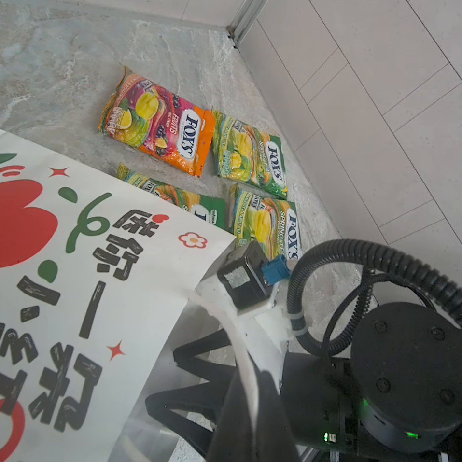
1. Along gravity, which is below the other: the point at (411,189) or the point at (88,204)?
The point at (411,189)
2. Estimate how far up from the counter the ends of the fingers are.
Around 311 mm
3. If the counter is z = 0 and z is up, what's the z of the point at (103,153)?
Around 0 mm
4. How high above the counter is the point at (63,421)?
Around 225 mm
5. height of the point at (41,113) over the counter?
Around 0 mm
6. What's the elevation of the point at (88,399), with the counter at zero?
Around 229 mm
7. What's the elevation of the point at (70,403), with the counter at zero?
Around 226 mm
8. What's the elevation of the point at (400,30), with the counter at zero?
Around 284 mm
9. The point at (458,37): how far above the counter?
Around 343 mm
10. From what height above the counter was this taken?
Around 400 mm
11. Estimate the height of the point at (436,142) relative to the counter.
Around 234 mm
